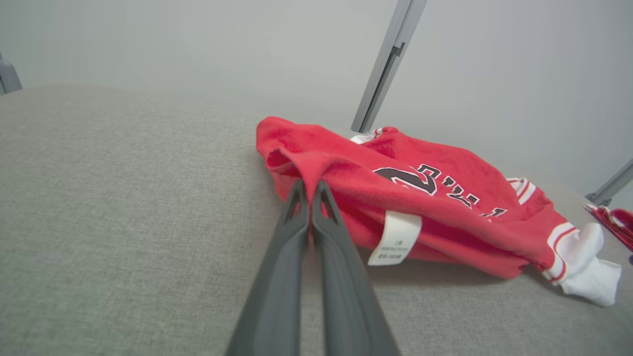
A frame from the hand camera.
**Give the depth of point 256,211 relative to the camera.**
Roughly 0.216 m.

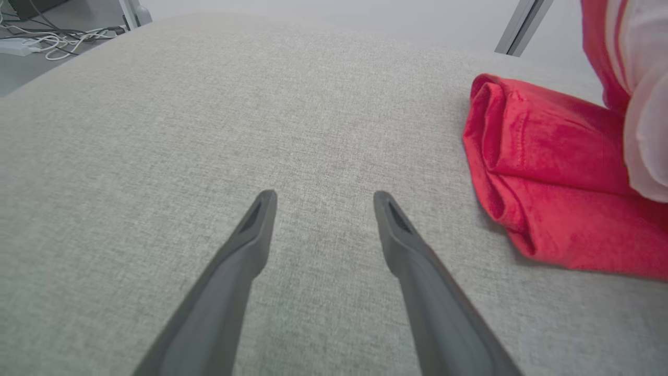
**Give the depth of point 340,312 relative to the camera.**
Roughly 0.113 m.

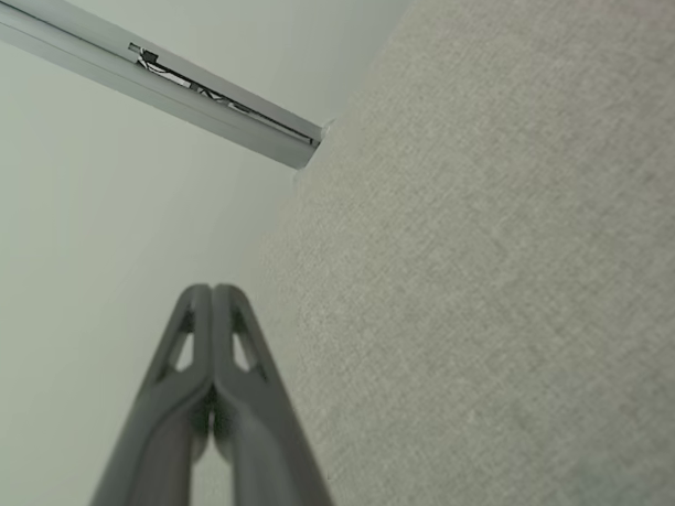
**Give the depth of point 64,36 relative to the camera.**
Roughly 0.571 m.

